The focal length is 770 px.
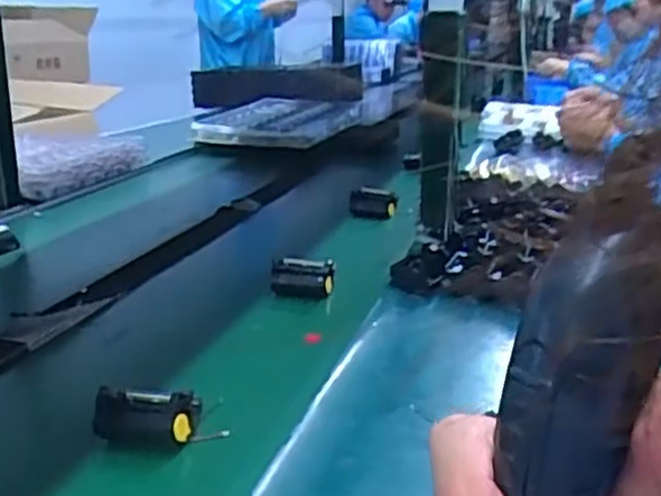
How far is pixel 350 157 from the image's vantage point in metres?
1.772

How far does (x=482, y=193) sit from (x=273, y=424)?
25.87 inches

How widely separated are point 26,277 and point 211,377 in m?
0.524

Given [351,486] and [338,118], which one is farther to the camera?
[338,118]

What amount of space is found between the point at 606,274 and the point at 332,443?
380mm

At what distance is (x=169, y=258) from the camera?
103.1cm

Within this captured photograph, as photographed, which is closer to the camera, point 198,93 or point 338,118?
point 338,118

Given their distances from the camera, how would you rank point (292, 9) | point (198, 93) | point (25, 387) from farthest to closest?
point (292, 9) > point (198, 93) > point (25, 387)

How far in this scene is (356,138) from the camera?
183.5cm

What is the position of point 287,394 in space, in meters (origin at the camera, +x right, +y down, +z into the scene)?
(-0.037, 0.126, 0.656)

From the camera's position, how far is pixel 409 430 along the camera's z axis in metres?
0.595

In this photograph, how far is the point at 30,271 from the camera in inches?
42.34

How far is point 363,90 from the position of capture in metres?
2.552

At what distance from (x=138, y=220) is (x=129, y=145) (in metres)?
0.386

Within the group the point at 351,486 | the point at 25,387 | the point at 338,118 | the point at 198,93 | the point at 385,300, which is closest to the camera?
the point at 351,486

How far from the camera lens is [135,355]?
80.1 centimetres

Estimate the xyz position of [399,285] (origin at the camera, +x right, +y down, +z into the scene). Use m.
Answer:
(0.076, 0.041, 0.850)

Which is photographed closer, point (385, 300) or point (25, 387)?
point (25, 387)

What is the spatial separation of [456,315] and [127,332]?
0.351m

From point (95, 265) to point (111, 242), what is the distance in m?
0.056

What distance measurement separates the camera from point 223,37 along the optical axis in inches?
103.60

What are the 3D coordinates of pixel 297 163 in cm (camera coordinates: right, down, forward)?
(-6.8, -17.4, 159.1)

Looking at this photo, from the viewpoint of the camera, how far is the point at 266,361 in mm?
712
